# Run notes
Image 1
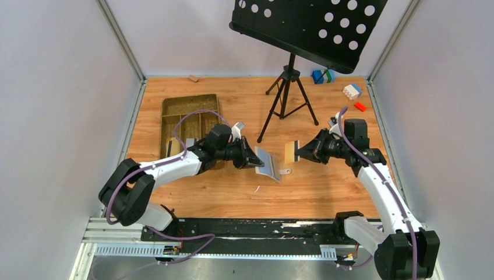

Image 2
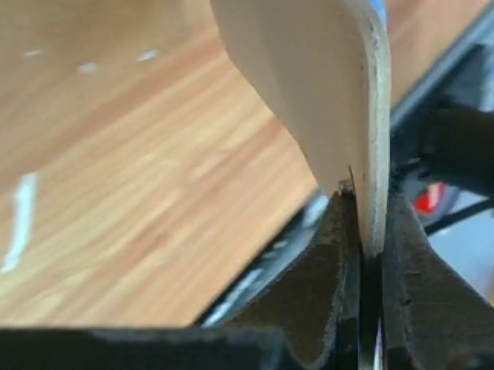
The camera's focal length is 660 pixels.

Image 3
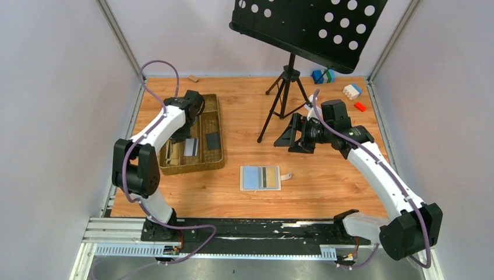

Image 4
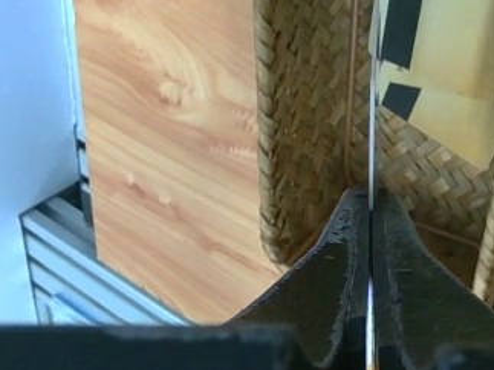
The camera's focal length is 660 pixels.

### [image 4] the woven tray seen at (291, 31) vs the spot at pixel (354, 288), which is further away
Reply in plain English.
The woven tray seen at (291, 31) is further away.

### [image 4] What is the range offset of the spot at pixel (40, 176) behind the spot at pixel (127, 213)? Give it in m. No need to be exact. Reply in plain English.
My estimate is 0.08m.

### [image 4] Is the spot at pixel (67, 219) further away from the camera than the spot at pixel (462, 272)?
yep

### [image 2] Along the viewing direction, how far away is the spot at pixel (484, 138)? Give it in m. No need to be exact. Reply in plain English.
The spot at pixel (484, 138) sits about 0.44m away.

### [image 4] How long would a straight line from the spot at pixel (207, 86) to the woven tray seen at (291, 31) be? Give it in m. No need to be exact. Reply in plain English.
Straight line: 0.11m.

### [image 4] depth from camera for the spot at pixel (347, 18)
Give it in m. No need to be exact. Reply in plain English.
Approximately 0.24m.

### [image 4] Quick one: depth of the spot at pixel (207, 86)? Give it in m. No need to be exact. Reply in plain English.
It's 0.32m away.

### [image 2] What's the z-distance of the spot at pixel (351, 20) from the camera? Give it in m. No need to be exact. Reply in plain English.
Approximately 0.10m.

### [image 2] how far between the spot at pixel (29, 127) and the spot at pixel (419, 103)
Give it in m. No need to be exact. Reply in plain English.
I get 0.31m.

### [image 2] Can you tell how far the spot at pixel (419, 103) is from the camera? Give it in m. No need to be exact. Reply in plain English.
It's roughly 0.46m from the lens.

